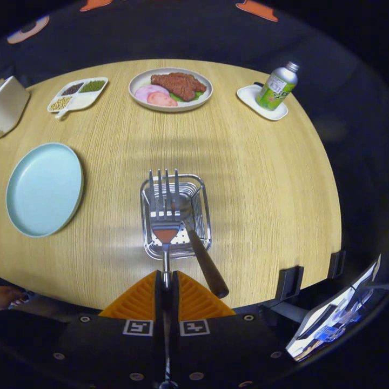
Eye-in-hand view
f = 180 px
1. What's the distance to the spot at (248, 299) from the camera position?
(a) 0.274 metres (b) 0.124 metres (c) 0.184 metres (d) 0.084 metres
(a)
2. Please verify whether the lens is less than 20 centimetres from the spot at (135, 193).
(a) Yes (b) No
(b)
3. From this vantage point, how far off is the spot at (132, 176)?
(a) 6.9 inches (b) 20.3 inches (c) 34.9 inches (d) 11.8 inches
(d)
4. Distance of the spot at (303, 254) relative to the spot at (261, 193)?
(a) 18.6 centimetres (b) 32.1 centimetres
(a)
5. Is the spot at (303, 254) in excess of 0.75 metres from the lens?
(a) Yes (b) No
(b)
